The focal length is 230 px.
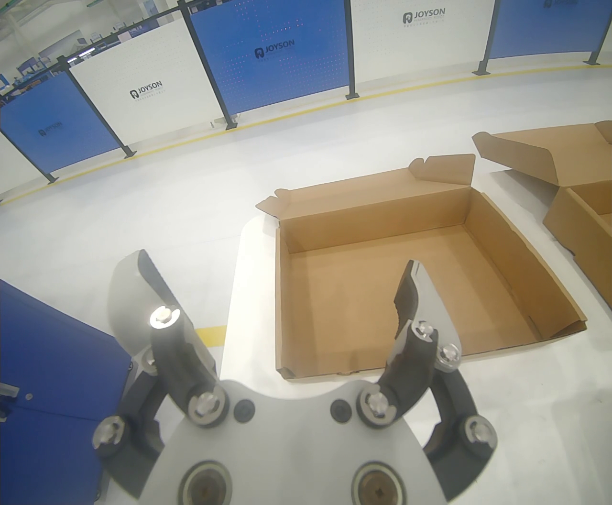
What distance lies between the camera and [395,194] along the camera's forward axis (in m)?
0.38

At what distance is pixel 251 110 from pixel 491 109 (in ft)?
9.01

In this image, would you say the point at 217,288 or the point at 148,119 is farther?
the point at 148,119

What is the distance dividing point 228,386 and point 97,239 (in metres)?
2.67

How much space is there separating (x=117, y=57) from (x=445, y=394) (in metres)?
3.79

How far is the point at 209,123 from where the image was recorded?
312.4 cm

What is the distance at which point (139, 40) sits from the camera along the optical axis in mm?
2250

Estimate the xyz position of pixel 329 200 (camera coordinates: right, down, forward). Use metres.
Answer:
(0.066, -0.104, 0.465)

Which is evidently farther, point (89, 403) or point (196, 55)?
point (196, 55)

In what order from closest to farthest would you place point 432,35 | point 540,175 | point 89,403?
point 540,175
point 89,403
point 432,35

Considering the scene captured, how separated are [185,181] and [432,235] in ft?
8.21

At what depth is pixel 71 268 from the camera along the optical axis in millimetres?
1837

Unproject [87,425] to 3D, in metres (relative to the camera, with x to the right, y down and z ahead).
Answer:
(-0.831, 0.690, 0.823)

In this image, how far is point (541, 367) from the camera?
234mm

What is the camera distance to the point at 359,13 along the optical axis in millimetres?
2120

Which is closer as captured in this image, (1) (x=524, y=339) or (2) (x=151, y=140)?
(1) (x=524, y=339)

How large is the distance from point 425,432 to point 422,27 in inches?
135.22

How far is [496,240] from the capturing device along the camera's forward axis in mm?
312

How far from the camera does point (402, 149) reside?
1.88 metres

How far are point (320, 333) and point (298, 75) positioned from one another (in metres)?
3.16

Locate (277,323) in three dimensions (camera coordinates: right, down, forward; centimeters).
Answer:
(-2.3, 8.4, 26.8)

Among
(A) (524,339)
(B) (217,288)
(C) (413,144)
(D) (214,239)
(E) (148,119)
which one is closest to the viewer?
(A) (524,339)

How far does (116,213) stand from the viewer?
225.8 centimetres
